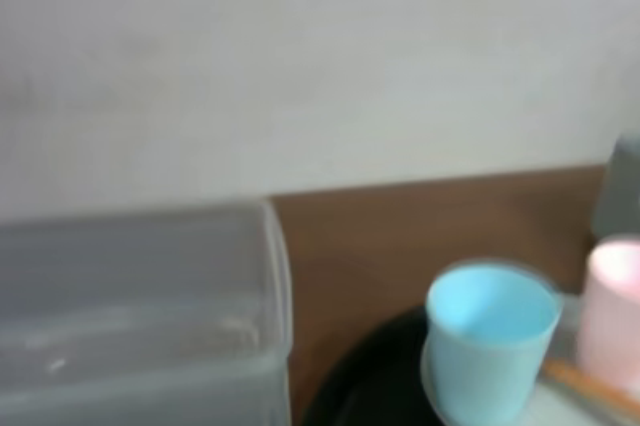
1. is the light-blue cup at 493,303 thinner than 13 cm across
Yes.
